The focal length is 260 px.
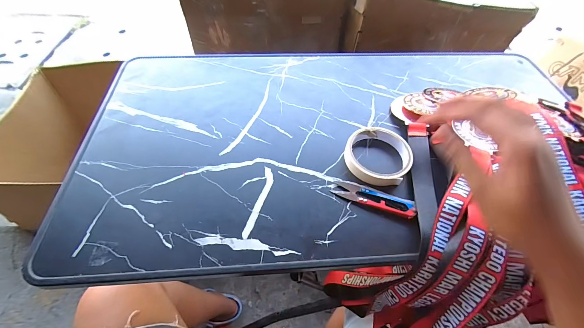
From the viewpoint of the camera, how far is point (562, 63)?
3.231ft

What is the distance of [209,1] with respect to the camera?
0.59 m

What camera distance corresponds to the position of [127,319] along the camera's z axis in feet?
1.40

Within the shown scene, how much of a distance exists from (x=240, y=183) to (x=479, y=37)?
0.68 m

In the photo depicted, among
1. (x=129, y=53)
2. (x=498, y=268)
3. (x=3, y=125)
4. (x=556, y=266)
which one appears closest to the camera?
(x=556, y=266)

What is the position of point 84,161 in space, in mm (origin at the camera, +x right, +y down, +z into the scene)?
(-272, -3, 342)

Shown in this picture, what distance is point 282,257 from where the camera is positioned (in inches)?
11.22

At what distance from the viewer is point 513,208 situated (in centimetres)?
18.8

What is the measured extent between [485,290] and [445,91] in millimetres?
313

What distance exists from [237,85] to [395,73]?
29.0 cm

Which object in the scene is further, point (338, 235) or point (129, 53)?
point (129, 53)

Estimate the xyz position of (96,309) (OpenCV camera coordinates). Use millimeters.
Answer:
(-331, 246, 441)

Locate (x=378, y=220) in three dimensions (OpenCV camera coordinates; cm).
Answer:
(10.5, 6.9, 31.6)

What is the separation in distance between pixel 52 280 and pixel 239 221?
0.20 m

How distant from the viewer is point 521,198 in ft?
0.60

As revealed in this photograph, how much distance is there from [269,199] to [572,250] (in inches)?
10.45

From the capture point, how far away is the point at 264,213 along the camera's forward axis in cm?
31.2

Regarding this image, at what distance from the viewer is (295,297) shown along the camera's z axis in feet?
2.96

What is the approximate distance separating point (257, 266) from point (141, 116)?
0.29 m

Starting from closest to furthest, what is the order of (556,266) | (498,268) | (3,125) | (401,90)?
1. (556,266)
2. (498,268)
3. (401,90)
4. (3,125)

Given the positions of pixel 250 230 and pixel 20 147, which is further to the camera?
pixel 20 147

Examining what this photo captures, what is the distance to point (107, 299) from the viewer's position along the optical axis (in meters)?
0.45

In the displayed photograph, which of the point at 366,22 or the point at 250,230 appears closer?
the point at 250,230
